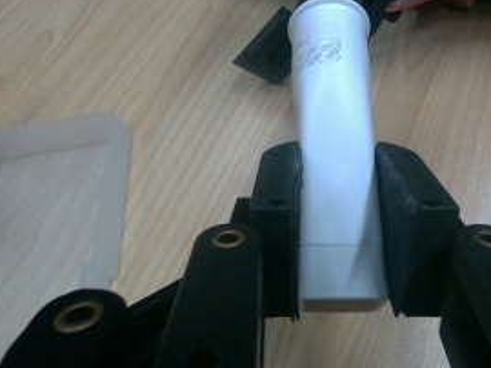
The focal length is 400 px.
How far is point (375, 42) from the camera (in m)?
0.212
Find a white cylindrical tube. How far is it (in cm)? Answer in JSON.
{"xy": [340, 243], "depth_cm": 9.0}
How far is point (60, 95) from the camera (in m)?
0.217
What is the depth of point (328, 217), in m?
0.093
